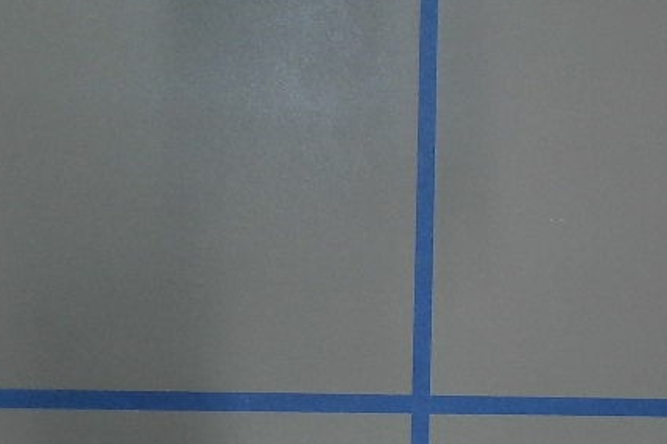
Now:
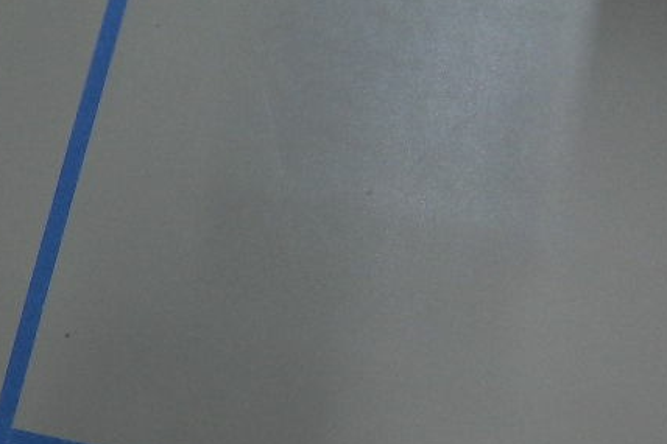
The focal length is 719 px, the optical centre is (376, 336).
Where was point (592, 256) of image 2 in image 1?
[204, 106]
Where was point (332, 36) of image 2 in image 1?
out of view
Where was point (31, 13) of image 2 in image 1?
out of view
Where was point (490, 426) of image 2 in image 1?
[127, 291]
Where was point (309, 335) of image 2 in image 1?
out of view
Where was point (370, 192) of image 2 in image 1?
out of view
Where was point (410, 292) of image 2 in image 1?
[21, 172]
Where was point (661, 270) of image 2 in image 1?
[275, 109]
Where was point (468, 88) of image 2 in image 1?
out of view
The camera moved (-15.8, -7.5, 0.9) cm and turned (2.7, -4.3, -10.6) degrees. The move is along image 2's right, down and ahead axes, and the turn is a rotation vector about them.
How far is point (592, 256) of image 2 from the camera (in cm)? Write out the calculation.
Match in image 1: (204, 106)
Lens distortion: small
With the camera's turn undone = (204, 106) rotated by (-2.7, 4.3, 10.6) degrees = (303, 123)
Parallax in x = 303 - 592 = -289 px
Pixels from centre = 303 - 376 = -73 px
Depth = (focal length · move right - pixels from centre · move ahead) / parallax = (719 · (-15.8) - (-73) · 0.9) / (-289) = (-11360.2 - (-65.7)) / (-289) = -11294.5 / (-289) = 39.1 cm
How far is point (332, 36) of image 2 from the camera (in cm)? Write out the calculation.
Match in image 1: out of view, so can't triangulate
Depth ≈ 39.3 cm
